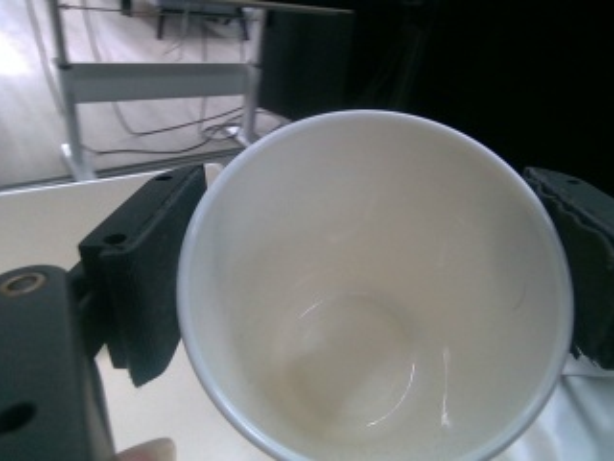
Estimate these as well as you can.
- Between the white cup @ [373, 289] and point [18, 133], what's closest to the camera?
Options: point [18, 133] | the white cup @ [373, 289]
- the white cup @ [373, 289]
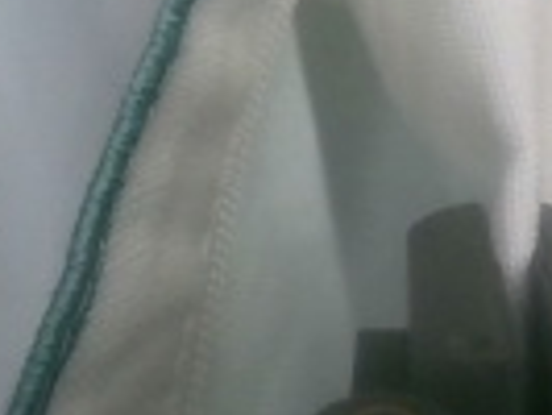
- Between the pleat @ [500, 130] and point [516, 400], what's closest to the camera?
Options: the pleat @ [500, 130] | point [516, 400]
- point [516, 400]
